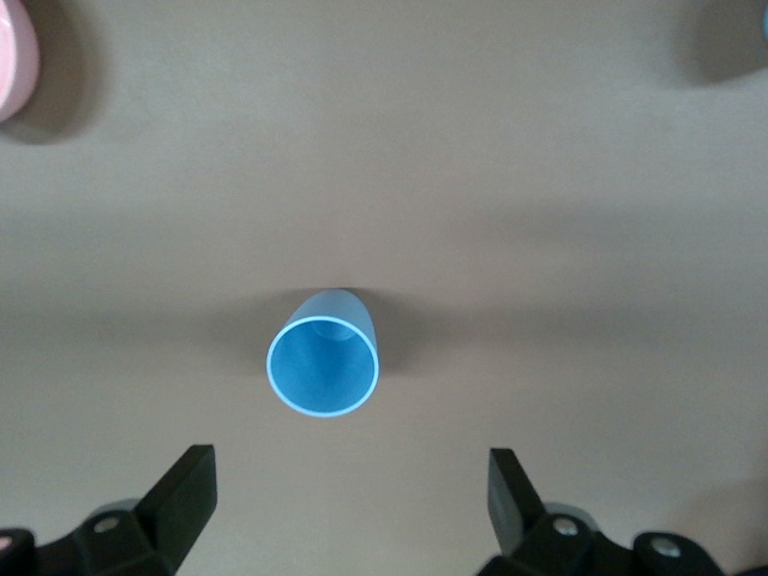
[request] To grab the brighter cup at x=324, y=357, should the gripper head right or left in the camera's view?
[reply] left
[request] Is the round pink bowl at x=22, y=33's pixel x-coordinate greater than half the image width?
[reply] no
